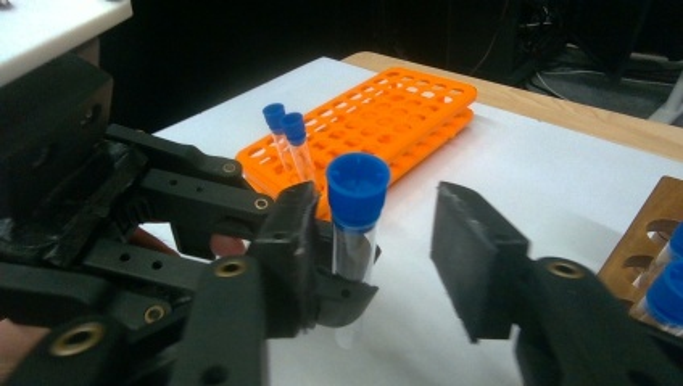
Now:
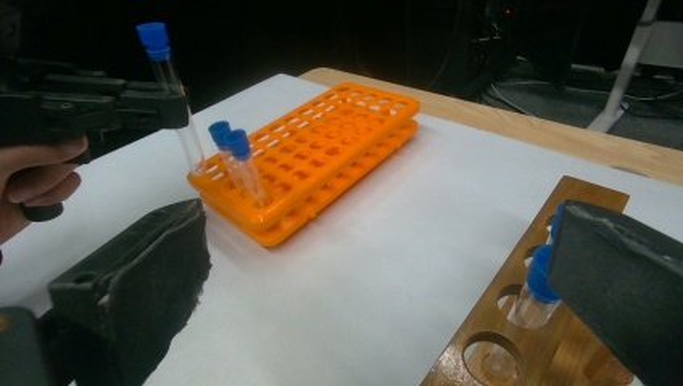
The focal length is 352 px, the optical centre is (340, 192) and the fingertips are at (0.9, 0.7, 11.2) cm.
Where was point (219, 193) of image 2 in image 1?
[267, 178]
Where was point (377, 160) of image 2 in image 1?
[429, 149]
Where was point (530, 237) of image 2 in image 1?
[629, 244]
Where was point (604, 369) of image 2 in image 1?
out of view
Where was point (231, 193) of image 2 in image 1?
[279, 178]
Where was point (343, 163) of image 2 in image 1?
[396, 152]
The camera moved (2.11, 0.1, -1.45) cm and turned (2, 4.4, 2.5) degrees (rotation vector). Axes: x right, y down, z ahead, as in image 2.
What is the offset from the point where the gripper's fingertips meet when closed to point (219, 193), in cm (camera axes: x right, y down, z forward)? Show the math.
Match in image 1: (267, 178)
Lens distortion: small
Corrected for the turn = (267, 178) rotated by (-2, -4.4, -2.5) degrees = (238, 194)
Parallax in x = 238 − 219 = 19 px
Pixels from centre = 238 − 340 = -102 px
Depth = (focal length × move right − pixels from centre × move ahead) / parallax = (352 × 2.11 − (-102) × (-1.45)) / 19 = (742.72 − 147.9) / 19 = 594.82 / 19 = 31.3 cm
Right of the camera = (x − centre x) × depth / focal length = (219 − 340) × 31.3 / 352 = -10.8 cm
Down from the camera = (y − centre y) × depth / focal length = (193 − 192) × 31.3 / 352 = 0.1 cm
Offset = (right, down, depth) − fingertips = (-10.8, 0.1, 31.3) − (0.9, 0.7, 11.2) = (-11.7, -0.6, 20.1) cm
Between the fingers? no
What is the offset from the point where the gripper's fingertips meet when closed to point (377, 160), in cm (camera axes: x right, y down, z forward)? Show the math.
Match in image 1: (429, 149)
Lens distortion: small
Corrected for the turn = (429, 149) rotated by (-2, -4.4, -2.5) degrees = (399, 159)
Parallax in x = 399 − 377 = 22 px
Pixels from centre = 399 − 340 = 59 px
Depth = (focal length × move right − pixels from centre × move ahead) / parallax = (352 × 2.11 − 59 × (-1.45)) / 22 = (742.72 − (-85.55)) / 22 = 828.27 / 22 = 37.6 cm
Right of the camera = (x − centre x) × depth / focal length = (377 − 340) × 37.6 / 352 = 4.0 cm
Down from the camera = (y − centre y) × depth / focal length = (160 − 192) × 37.6 / 352 = -3.4 cm
Offset = (right, down, depth) − fingertips = (4.0, -3.4, 37.6) − (0.9, 0.7, 11.2) = (3.1, -4.1, 26.4) cm
Between the fingers? no
